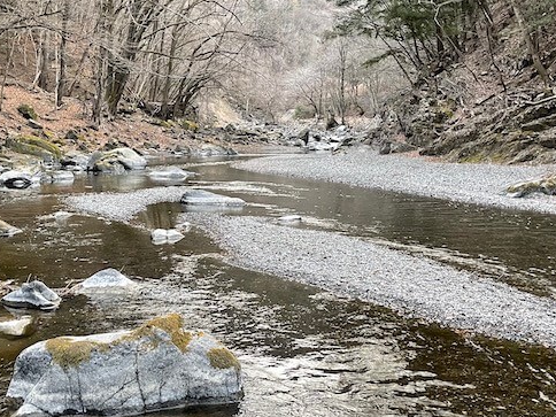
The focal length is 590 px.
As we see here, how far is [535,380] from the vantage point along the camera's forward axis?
17.2 feet

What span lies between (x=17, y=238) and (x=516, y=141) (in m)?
18.8

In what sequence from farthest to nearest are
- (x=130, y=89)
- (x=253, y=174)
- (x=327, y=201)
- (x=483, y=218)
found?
(x=130, y=89) → (x=253, y=174) → (x=327, y=201) → (x=483, y=218)

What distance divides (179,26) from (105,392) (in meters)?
35.6

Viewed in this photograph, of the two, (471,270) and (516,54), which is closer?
(471,270)

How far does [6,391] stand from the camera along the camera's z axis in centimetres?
483

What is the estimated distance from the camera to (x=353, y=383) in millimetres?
5220

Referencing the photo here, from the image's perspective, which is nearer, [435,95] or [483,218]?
[483,218]

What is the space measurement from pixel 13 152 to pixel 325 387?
72.1ft

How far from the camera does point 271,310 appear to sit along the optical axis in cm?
721

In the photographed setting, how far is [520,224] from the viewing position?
41.4 ft

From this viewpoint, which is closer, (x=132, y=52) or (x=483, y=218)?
(x=483, y=218)

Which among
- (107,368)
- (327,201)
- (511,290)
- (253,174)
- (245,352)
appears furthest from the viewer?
(253,174)

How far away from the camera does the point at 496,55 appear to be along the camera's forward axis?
32.0 m

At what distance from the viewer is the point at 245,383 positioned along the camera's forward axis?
5.22 meters

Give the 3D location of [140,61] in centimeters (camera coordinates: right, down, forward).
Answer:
(-831, -884, 3554)

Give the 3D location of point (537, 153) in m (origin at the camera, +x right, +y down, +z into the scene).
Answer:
(9.16, -1.93, 21.73)

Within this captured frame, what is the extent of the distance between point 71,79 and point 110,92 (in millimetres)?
7470

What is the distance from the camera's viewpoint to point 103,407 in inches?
180

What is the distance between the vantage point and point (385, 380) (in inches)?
208

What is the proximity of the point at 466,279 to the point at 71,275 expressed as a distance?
18.7 feet

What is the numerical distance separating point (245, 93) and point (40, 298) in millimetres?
61274

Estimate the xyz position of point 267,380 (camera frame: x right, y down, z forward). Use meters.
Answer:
(-0.10, 1.56, 5.28)
